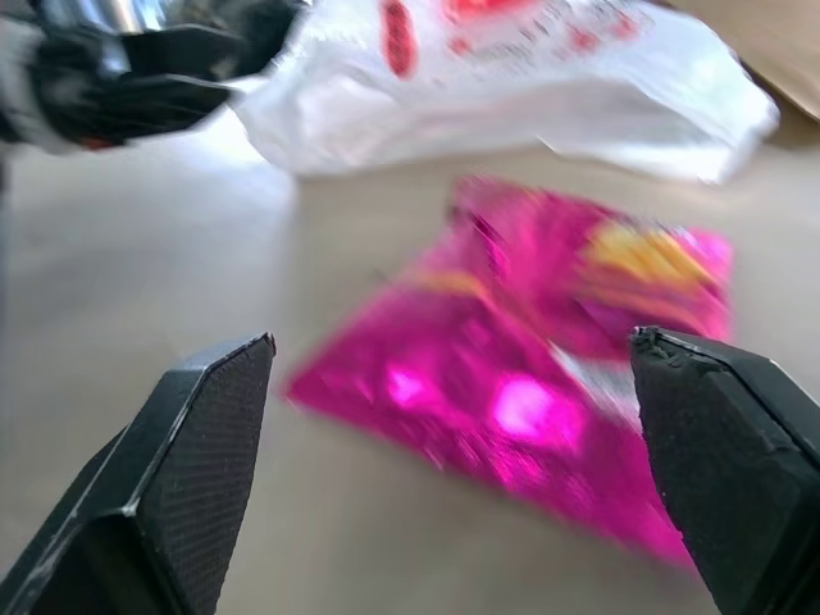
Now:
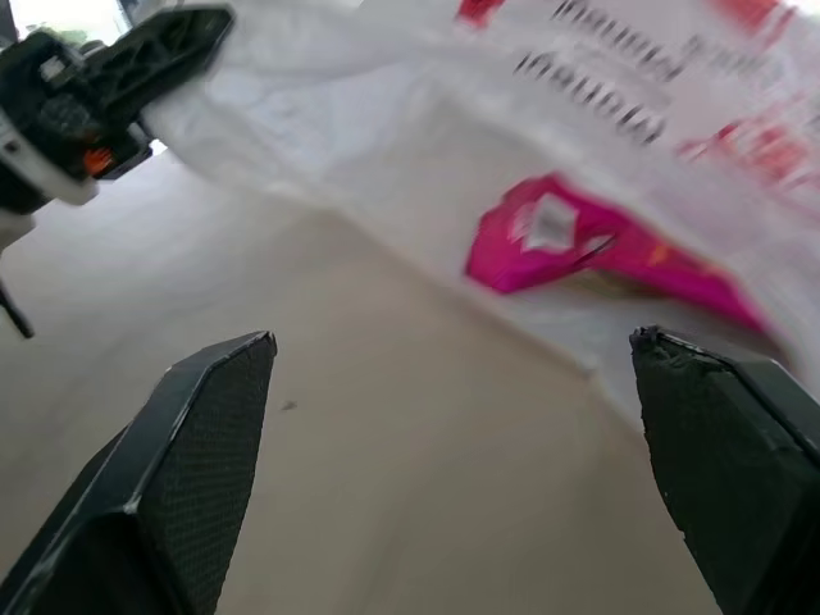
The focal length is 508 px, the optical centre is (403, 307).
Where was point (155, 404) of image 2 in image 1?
on the gripper
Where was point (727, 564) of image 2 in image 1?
on the gripper
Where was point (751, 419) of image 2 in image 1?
on the gripper
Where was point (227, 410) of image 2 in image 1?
on the gripper
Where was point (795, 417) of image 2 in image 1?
on the gripper
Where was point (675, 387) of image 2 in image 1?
on the gripper
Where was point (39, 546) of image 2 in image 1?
on the gripper
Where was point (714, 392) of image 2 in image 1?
on the gripper
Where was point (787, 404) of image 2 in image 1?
on the gripper
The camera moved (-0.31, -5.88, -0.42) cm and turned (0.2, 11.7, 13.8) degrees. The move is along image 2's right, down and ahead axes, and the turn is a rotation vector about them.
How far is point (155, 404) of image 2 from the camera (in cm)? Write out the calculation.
In image 1: it moves with the camera, so can't triangulate
Estimated depth ~ 6.8 cm
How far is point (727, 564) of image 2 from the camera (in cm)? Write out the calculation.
In image 1: it moves with the camera, so can't triangulate
Estimated depth ~ 6.9 cm
